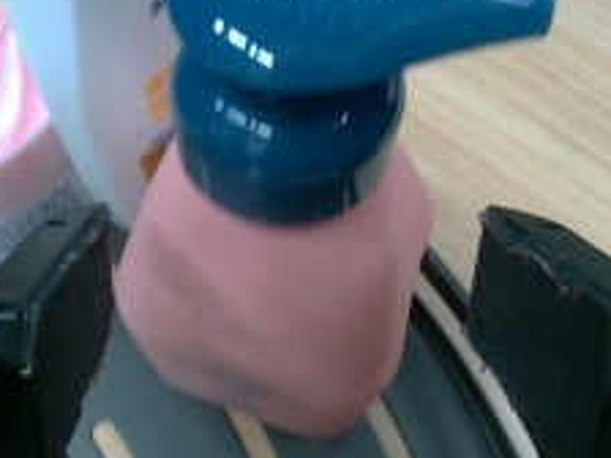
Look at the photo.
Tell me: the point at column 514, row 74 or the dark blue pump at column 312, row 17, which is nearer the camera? The dark blue pump at column 312, row 17.
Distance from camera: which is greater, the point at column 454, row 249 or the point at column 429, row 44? The point at column 454, row 249.
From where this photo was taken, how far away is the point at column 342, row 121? About 4.1 inches.
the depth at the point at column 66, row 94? About 4.9 inches.
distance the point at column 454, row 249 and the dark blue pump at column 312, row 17 About 6.1 inches.
